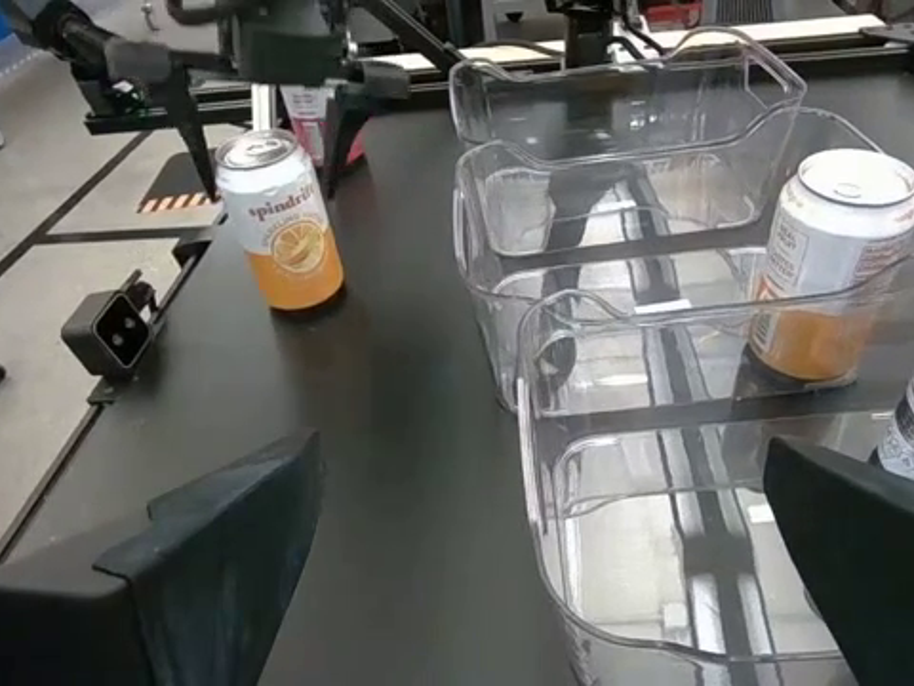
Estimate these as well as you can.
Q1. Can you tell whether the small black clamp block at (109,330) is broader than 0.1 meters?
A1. No

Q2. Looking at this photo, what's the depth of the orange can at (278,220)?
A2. ~0.417 meters

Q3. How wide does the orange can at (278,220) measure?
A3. ~0.063 meters

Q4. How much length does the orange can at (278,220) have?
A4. ~0.128 meters

